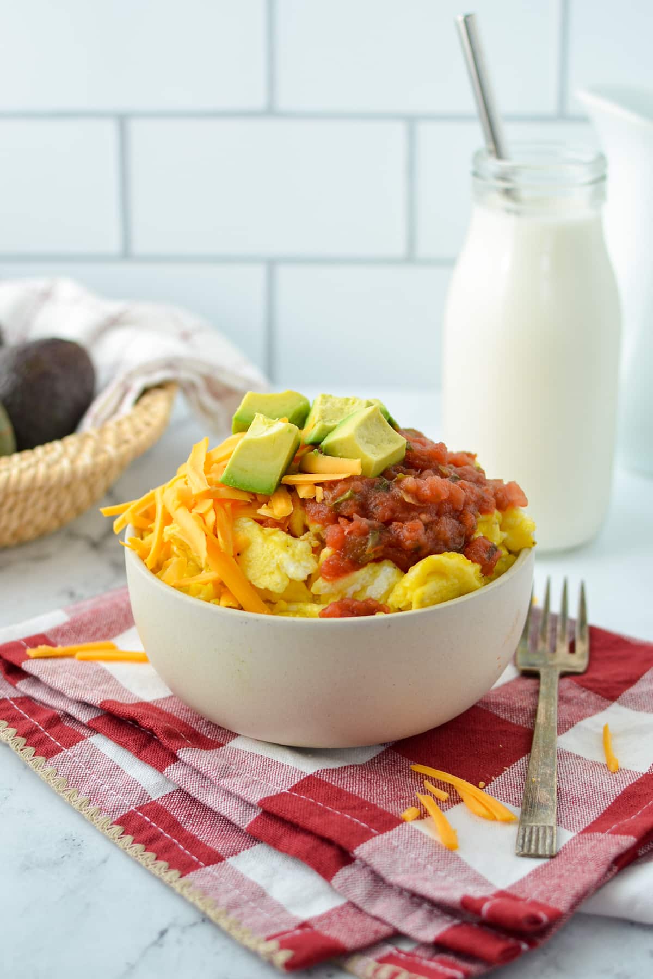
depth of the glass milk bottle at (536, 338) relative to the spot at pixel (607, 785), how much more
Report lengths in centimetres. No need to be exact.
14

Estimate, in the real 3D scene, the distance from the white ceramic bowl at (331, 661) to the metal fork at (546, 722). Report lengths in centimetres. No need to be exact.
8

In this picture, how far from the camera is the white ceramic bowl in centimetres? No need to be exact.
45

